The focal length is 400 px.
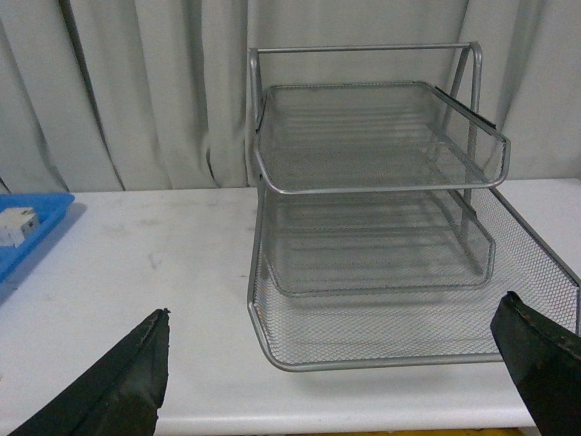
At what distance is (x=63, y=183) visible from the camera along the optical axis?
0.752 metres

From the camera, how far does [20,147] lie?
2.279 feet

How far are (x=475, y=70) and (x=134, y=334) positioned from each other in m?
0.528

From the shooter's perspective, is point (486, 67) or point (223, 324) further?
point (486, 67)

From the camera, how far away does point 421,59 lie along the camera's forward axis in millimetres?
645

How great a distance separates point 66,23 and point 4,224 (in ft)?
1.044

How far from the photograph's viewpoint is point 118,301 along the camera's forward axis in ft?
1.633

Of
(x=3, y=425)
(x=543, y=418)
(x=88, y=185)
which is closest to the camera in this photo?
(x=543, y=418)

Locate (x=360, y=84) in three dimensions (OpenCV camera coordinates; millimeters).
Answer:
(116, -222, 665)

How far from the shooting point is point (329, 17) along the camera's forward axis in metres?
0.609

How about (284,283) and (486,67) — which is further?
(486,67)

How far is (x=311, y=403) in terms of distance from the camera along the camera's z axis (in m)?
0.372

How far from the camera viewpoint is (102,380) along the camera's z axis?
7.3 cm

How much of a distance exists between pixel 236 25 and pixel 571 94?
562 mm

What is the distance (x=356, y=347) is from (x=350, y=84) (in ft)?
1.596

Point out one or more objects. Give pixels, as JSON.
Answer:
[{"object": "rack", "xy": [383, 177]}]

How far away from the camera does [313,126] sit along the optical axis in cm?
70.5

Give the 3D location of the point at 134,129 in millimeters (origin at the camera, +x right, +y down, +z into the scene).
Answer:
(-269, -153, 682)
